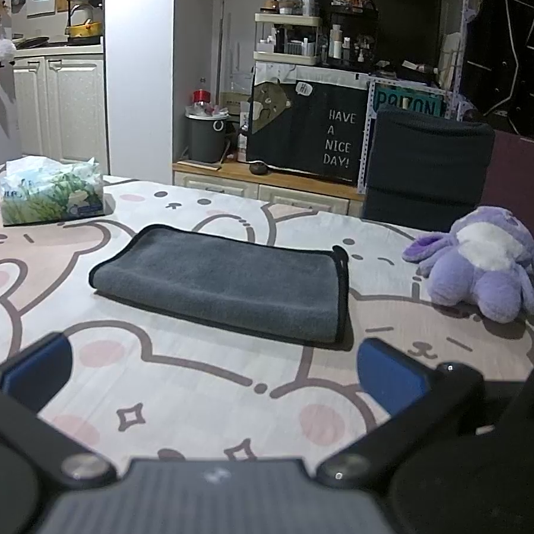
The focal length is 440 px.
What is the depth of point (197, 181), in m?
2.499
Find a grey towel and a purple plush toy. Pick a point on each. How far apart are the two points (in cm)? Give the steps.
Grey towel: pixel (227, 283), depth ≈ 54.7 cm
Purple plush toy: pixel (487, 256), depth ≈ 50.2 cm
Offset across the image ≈ 34.4 cm
Depth offset = 54.7 - 50.2 = 4.5 cm
Straight-line distance = sqrt(offset across the image^2 + depth offset^2) = sqrt(34.4^2 + 4.5^2) = 34.7 cm
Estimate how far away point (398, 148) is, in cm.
121.9
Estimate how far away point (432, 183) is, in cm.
123.8
